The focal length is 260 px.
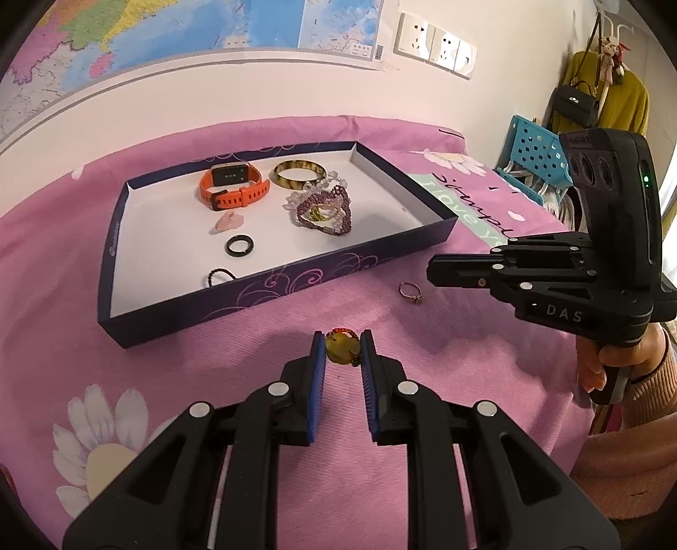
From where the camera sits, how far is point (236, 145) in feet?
1.02

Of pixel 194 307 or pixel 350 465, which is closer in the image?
pixel 350 465

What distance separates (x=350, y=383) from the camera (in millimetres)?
140

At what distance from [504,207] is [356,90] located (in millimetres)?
312

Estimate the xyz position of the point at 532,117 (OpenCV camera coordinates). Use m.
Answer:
(0.764, -0.618, 0.678)

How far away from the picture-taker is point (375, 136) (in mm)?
422

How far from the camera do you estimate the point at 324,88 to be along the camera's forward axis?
0.33 m

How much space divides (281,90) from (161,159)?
0.639 feet

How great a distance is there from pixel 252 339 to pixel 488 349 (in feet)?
0.55

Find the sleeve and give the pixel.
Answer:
(647, 389)

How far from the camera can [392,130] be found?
0.43 meters

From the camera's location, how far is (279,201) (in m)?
0.25

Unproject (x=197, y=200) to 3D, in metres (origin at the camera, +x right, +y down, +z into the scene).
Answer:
(-0.145, -0.073, 0.228)

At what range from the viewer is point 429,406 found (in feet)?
0.22

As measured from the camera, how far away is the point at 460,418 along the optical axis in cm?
6.8

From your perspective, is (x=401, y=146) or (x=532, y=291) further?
(x=401, y=146)

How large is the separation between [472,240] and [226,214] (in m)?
0.25

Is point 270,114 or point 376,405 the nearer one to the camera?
point 376,405
